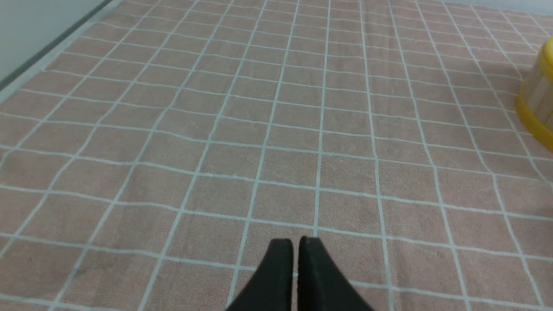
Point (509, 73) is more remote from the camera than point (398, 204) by 187 mm.
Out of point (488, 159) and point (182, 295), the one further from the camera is point (488, 159).
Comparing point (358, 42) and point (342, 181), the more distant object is point (358, 42).
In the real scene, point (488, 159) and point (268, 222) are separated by 209 mm, point to point.
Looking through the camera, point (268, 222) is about 272 mm away.
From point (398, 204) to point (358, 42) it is 282 mm.
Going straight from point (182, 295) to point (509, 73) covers 457 mm.
